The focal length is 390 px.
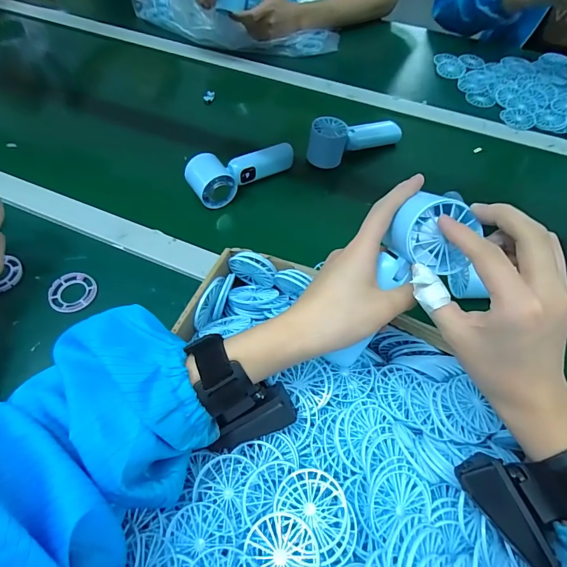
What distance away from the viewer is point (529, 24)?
0.786 meters

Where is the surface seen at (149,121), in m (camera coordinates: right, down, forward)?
(-0.401, -0.486, 1.166)

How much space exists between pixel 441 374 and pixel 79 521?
29.0 cm

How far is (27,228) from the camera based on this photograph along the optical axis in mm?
488

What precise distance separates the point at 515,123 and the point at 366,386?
1.883 feet

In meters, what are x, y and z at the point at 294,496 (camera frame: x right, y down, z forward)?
(0.008, 0.154, 0.279)

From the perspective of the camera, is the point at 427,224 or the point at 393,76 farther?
the point at 393,76

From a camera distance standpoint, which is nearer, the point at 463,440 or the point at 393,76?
the point at 463,440

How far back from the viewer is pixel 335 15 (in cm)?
79.1

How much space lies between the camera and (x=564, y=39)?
771mm

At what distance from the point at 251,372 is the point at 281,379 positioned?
0.257ft

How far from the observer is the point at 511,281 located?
0.229 metres

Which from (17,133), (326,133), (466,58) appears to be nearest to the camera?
(326,133)

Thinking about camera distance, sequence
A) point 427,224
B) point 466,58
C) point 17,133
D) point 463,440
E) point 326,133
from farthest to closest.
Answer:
1. point 17,133
2. point 466,58
3. point 326,133
4. point 463,440
5. point 427,224

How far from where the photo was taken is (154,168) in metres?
1.201

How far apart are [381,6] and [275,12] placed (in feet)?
0.864

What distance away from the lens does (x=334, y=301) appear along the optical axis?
10.58 inches

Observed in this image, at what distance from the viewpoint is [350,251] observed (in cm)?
28.6

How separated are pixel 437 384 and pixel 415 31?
2.977 ft

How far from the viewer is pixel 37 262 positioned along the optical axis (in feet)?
1.592

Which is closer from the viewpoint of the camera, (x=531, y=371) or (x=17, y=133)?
(x=531, y=371)

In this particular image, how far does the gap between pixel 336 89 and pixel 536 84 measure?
1.178 feet

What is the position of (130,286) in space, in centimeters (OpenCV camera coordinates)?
(-18.7, 0.3, 47.5)
